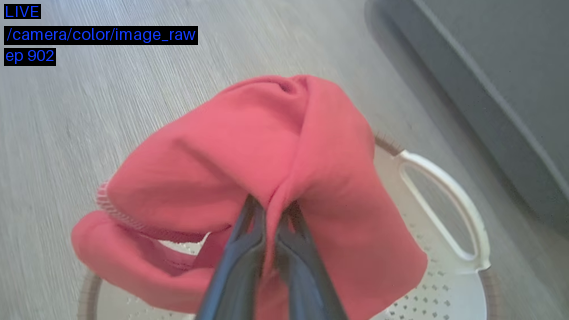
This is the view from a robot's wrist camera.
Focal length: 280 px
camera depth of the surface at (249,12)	50.9 centimetres.
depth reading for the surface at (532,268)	38.4 centimetres.
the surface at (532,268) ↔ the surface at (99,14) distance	79.4 centimetres.
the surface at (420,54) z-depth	42.0 centimetres.
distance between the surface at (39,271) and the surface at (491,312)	48.1 centimetres.
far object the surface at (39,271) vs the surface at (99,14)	The surface at (99,14).
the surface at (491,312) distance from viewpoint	21.0 centimetres.
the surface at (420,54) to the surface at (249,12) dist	30.2 centimetres.
